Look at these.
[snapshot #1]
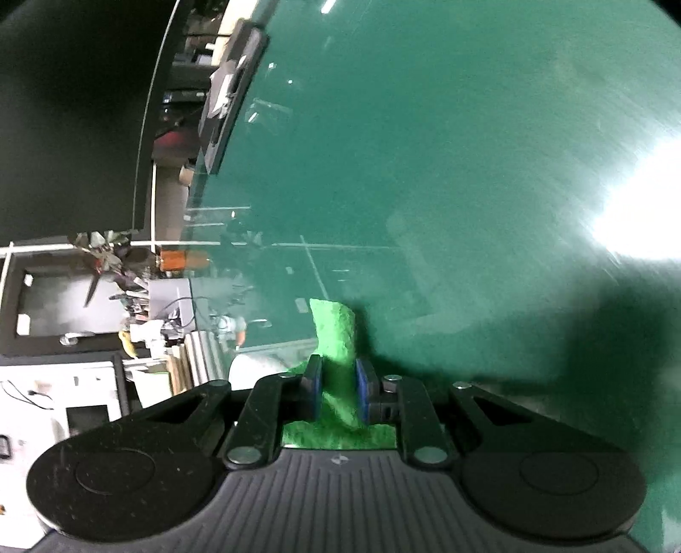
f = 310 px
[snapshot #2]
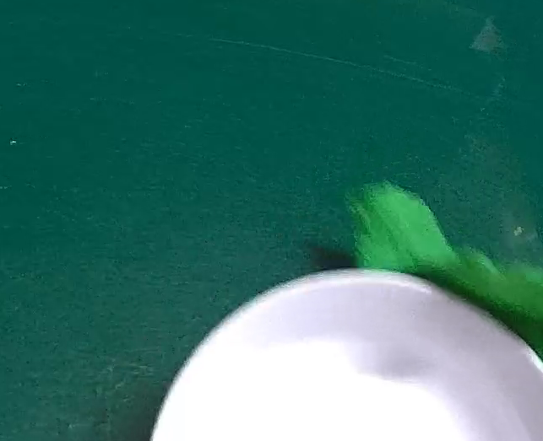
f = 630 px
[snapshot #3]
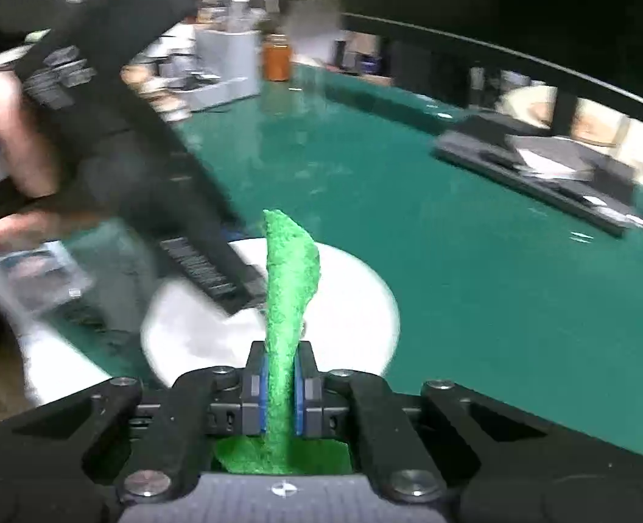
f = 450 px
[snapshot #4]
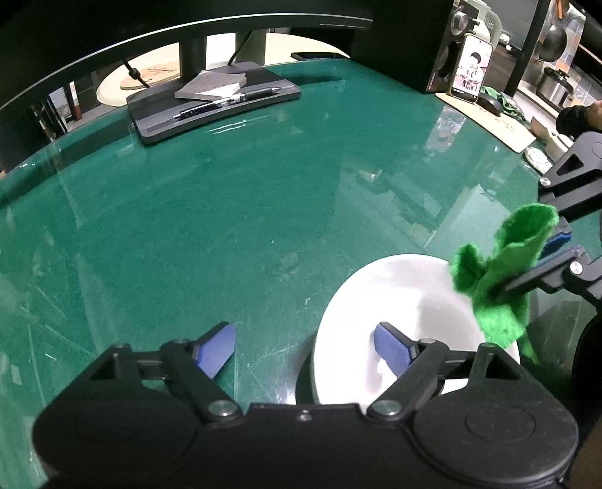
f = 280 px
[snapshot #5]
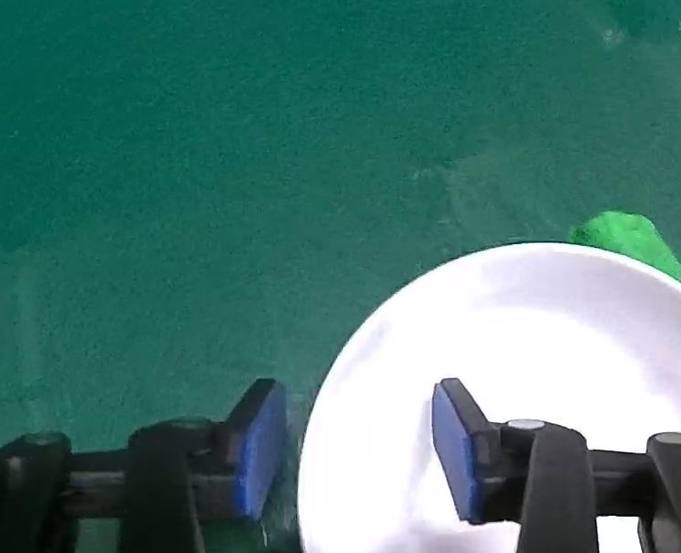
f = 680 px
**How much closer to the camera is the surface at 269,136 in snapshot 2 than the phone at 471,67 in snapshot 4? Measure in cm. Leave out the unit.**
15.4

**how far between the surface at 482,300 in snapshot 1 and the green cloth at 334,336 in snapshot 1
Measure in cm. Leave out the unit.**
7.2

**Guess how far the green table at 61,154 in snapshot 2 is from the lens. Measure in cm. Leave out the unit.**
21.1

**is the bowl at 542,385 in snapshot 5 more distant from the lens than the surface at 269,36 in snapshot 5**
No.

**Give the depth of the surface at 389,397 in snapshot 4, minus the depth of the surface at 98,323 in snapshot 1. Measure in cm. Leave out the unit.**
-103.6

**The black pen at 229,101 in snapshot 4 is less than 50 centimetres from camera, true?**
Yes.

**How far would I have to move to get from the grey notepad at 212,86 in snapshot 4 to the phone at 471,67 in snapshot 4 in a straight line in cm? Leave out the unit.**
50.0

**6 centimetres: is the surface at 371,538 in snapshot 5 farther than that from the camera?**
Yes.

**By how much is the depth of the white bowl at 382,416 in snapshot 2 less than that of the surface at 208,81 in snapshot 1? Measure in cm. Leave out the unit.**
23.4

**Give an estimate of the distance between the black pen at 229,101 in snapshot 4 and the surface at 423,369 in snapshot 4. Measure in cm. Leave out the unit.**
33.8

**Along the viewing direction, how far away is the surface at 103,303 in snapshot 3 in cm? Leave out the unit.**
26.7

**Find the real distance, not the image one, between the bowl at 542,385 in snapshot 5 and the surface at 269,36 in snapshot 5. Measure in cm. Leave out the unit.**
16.1

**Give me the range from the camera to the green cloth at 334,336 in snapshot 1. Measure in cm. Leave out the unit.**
15.4

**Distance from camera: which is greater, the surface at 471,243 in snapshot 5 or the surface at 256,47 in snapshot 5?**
surface at 256,47 in snapshot 5

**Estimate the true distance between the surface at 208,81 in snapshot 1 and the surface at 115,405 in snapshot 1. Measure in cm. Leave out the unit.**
93.4

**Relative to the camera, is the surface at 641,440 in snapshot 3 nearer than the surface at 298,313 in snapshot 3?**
No.

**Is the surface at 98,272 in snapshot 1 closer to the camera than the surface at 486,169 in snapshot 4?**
No.

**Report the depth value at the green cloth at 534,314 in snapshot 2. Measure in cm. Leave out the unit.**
15.4

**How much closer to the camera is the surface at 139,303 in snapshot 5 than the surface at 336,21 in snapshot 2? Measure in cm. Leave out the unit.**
10.4

